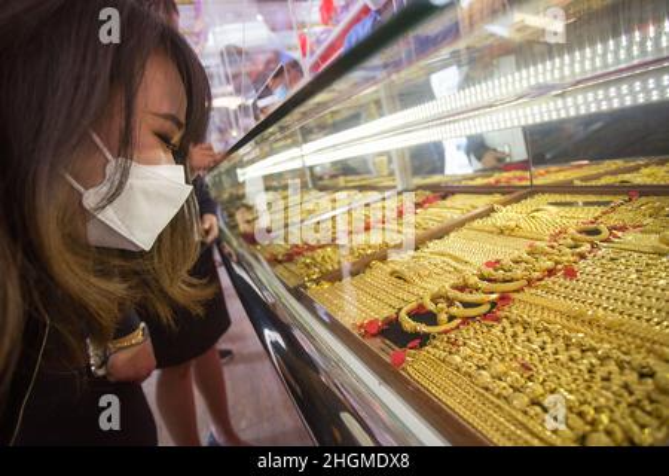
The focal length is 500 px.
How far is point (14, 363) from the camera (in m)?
0.39
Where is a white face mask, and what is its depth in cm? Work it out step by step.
Location: (133, 203)
Opposite edges: (86, 228), (185, 177)
Size in pixels = √((185 - 86)² + (228 - 177)²) = 111 px
Real size ≈ 10.7 cm
Distance = focal length · real size / size in pixels = 500 · 10.7 / 111 = 48.2 cm
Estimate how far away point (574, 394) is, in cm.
38.0
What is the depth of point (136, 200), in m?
0.48
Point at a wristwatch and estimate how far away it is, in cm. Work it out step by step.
Location: (113, 348)
Opposite edges: (89, 363), (147, 327)
Size in pixels = √((147 - 89)² + (363 - 327)²) = 68 px
Real size ≈ 7.4 cm
Distance = focal length · real size / size in pixels = 500 · 7.4 / 68 = 54.4 cm
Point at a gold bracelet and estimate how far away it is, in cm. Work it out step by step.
Location: (130, 339)
Opposite edges: (107, 351), (147, 329)
Size in pixels = √((147 - 107)² + (351 - 329)²) = 46 px
Real size ≈ 5.5 cm
Distance = focal length · real size / size in pixels = 500 · 5.5 / 46 = 59.8 cm
